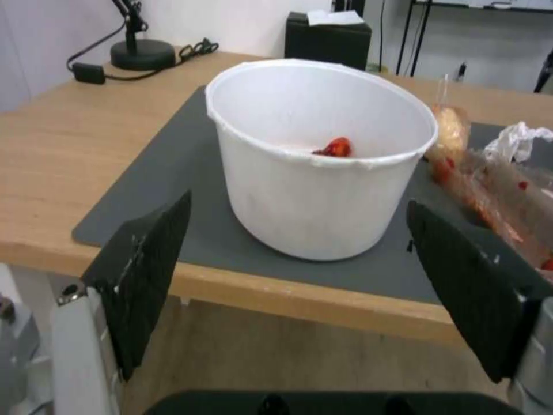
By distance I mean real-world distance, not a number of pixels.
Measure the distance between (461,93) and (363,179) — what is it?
67.5 cm

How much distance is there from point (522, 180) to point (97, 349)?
45.7cm

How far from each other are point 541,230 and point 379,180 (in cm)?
24.3

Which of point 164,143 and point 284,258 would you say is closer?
point 284,258

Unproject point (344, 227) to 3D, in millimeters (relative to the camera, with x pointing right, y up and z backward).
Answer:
(61, -13, -254)

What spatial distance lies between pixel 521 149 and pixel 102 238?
604mm

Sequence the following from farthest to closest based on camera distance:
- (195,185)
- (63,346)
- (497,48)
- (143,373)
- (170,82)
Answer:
(497,48) → (143,373) → (170,82) → (195,185) → (63,346)

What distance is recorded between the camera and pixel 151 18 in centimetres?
81.5

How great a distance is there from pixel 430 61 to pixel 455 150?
295.8 centimetres

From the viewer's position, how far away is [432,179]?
40.5 cm

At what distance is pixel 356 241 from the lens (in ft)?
0.89

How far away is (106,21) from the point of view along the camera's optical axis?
2.691 feet

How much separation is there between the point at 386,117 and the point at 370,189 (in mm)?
137

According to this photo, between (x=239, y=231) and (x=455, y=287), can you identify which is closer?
(x=455, y=287)

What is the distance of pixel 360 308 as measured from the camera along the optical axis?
0.25m

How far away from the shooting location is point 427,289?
0.27 meters

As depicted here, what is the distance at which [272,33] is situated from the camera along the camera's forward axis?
0.80 meters

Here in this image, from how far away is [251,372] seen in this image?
104.9 centimetres

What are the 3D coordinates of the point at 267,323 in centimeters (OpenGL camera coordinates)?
(-4.4, -37.0, -120.2)

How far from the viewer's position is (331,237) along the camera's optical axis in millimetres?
260

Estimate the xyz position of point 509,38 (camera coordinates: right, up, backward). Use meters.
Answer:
(2.226, 1.223, -2.686)

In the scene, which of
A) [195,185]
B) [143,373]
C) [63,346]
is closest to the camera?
[63,346]

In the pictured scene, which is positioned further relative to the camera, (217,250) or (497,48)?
(497,48)
